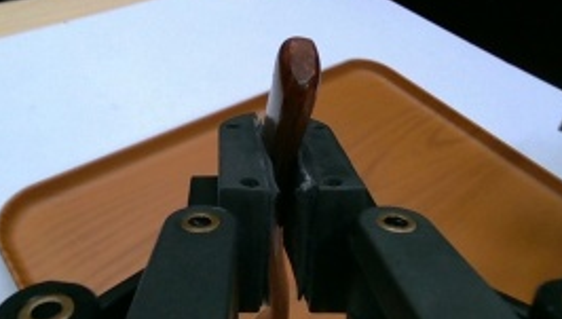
Give the depth of the spoon seen at x=296, y=85 relative to the camera. (Unit: mm) No need to be exact. Return JSON.
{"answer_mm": 81}
What distance is point x=486, y=267 from the camera at? (Unit: mm) No need to be exact. Return JSON.
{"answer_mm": 328}
Pick the farther one: the tray seen at x=448, y=176 or point x=132, y=1. Return JSON.
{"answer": "point x=132, y=1"}
depth from camera for point x=389, y=254
(Unit: mm) No need to be exact. Return JSON.
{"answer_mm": 66}
Point x=389, y=191: less than 470 millimeters from camera? Return JSON.
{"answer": true}
Distance between the spoon seen at x=296, y=85 and point x=389, y=191 please
(Unit: mm) No need to be exact. Return JSON.
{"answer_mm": 295}
